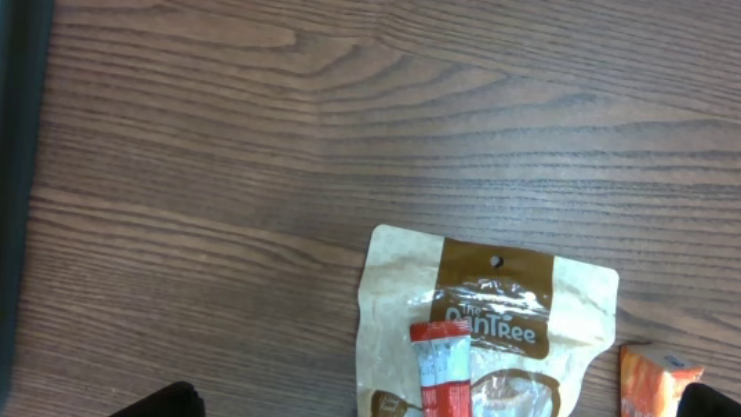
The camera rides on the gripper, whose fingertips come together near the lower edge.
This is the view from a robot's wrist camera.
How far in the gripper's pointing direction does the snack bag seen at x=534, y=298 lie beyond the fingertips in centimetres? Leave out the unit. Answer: 15.5
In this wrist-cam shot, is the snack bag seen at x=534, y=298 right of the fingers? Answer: yes
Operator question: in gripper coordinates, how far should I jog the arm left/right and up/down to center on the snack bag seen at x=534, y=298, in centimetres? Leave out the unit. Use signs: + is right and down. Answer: 6.0, 7.1
